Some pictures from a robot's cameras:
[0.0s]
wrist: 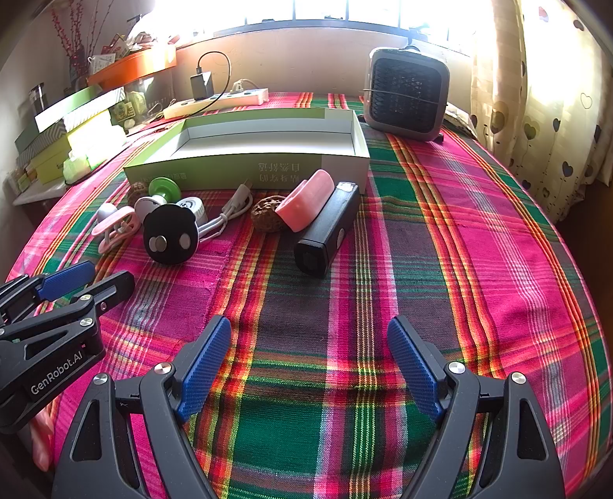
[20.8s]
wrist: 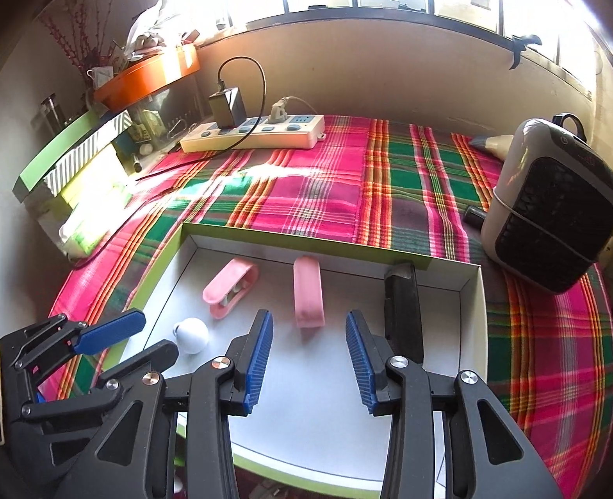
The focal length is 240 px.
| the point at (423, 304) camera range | 157 millimeters. |
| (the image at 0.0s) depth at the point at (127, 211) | 161 millimeters. |
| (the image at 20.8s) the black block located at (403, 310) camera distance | 131 millimeters. |
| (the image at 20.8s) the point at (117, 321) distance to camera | 115 millimeters. |
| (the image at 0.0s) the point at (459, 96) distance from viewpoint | 478 millimeters. |
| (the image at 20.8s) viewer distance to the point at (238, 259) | 179 millimeters. |
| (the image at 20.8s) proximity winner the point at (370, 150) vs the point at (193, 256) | The point at (193, 256). |
